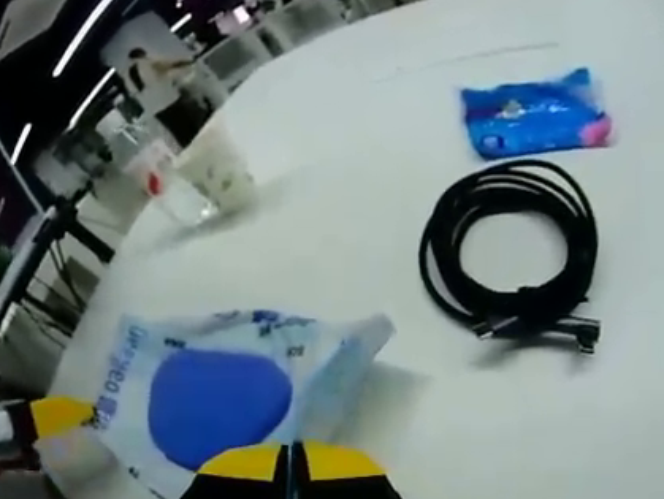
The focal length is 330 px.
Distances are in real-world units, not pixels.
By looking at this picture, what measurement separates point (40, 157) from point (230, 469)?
5.547 metres

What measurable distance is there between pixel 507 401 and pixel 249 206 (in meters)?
0.306

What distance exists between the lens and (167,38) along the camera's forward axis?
11.821 ft

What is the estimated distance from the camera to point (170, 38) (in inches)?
142.43

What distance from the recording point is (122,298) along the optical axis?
38.3cm

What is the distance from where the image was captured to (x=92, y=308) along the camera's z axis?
428mm

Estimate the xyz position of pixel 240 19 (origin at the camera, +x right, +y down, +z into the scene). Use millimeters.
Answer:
(-820, -2383, 2754)

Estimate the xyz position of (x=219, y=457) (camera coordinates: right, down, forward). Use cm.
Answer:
(-3.2, 6.1, 8.1)

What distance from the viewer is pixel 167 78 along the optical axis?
2746 millimetres

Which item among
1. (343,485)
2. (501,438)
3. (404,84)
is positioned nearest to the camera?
(343,485)

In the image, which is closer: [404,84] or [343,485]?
[343,485]

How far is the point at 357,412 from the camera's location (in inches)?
6.22

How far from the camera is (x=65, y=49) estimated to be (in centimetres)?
290.4

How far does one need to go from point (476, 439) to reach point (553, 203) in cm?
13.9

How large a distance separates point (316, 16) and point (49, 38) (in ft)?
12.014

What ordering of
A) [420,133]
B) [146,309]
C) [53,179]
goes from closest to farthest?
1. [420,133]
2. [146,309]
3. [53,179]

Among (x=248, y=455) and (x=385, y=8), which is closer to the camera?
(x=248, y=455)

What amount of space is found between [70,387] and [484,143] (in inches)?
21.16

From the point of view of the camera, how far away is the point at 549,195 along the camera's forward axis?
17.6 centimetres

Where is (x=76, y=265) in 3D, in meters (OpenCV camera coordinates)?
(-1.388, 0.055, 1.456)

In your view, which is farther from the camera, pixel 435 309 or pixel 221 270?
pixel 221 270

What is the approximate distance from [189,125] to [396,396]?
3630 mm

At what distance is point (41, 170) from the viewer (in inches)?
137.21
